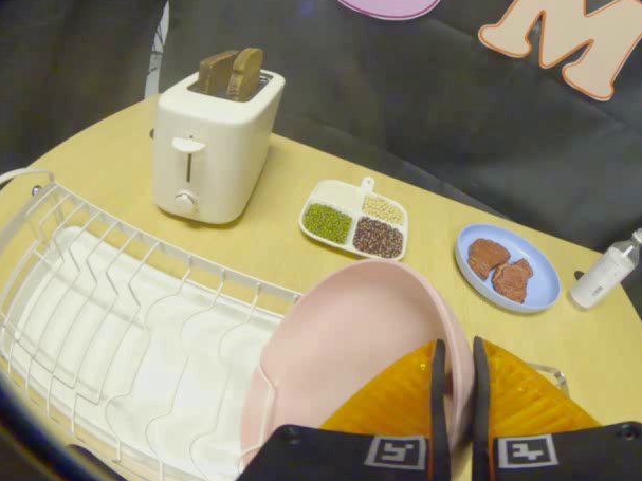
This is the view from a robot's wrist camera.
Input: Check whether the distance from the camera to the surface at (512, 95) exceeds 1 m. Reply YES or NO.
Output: NO
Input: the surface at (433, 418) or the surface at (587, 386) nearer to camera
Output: surface at (433, 418)
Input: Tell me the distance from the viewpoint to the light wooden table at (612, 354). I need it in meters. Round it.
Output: 0.41
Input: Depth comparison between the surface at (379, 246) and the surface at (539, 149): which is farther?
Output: surface at (539, 149)
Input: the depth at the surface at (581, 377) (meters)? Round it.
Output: 0.37
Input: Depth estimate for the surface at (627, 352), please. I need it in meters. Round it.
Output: 0.41
